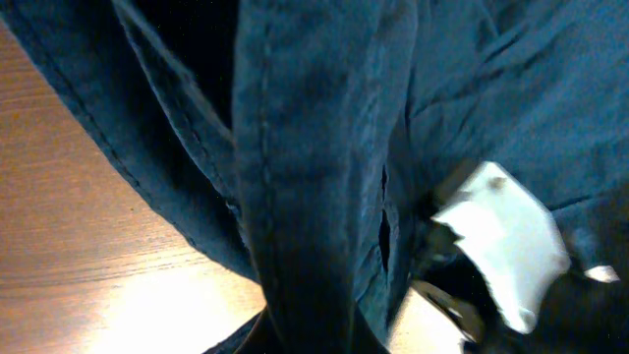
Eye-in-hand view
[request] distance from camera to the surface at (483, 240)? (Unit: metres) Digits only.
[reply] 0.153
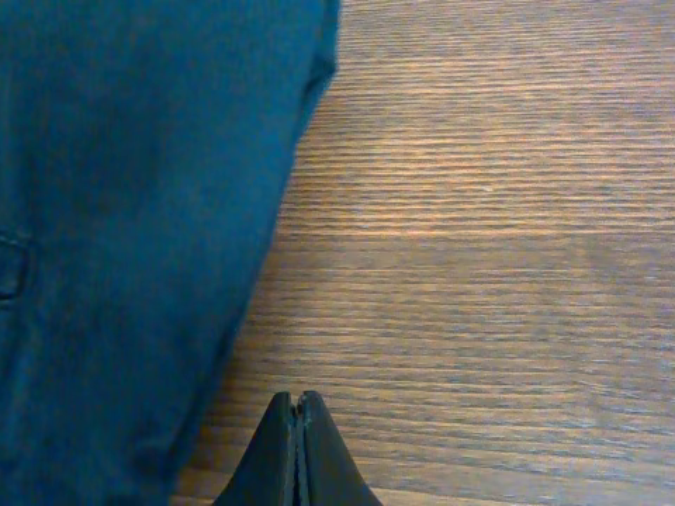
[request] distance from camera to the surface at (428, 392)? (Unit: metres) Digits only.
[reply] 0.128
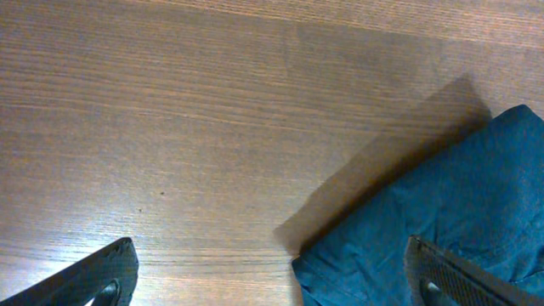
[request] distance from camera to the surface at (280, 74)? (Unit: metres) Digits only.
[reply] 0.274
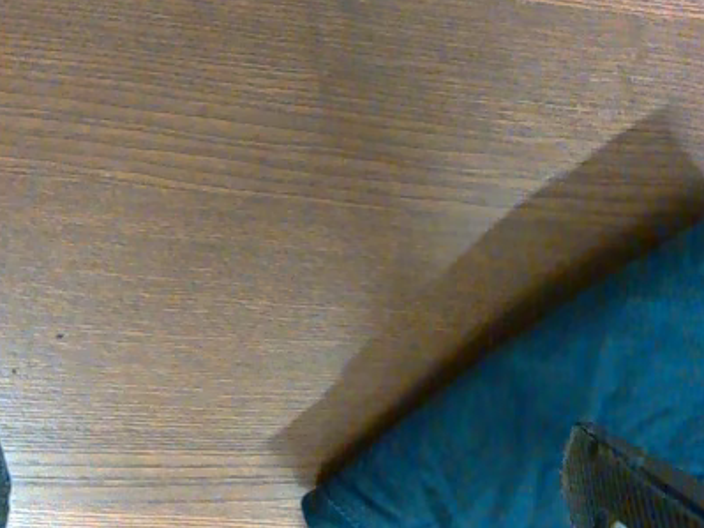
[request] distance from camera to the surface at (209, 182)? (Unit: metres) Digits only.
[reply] 0.273
